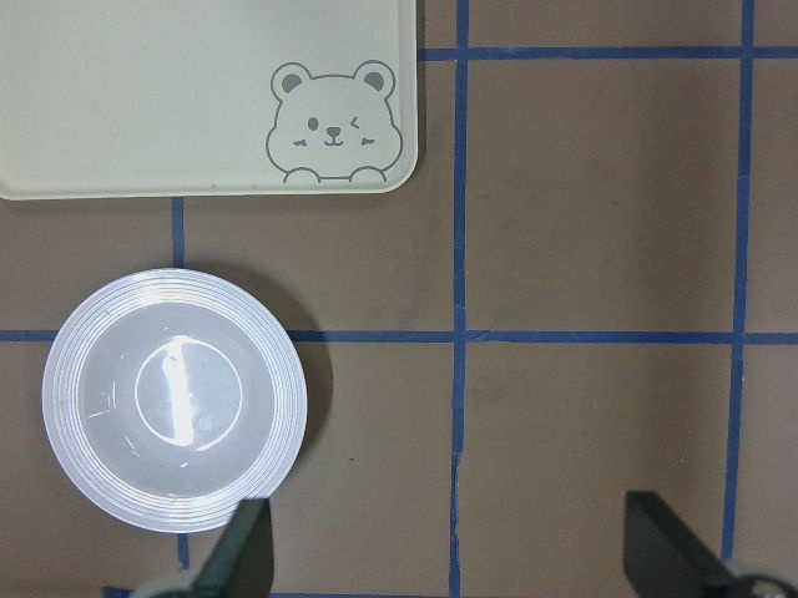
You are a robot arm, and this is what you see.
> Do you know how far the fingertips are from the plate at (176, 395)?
~40.5 centimeters
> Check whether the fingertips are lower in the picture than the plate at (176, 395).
yes
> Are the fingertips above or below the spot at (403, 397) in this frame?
below
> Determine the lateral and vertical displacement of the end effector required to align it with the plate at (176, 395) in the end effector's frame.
left: 21.0 centimeters, then down: 6.5 centimeters
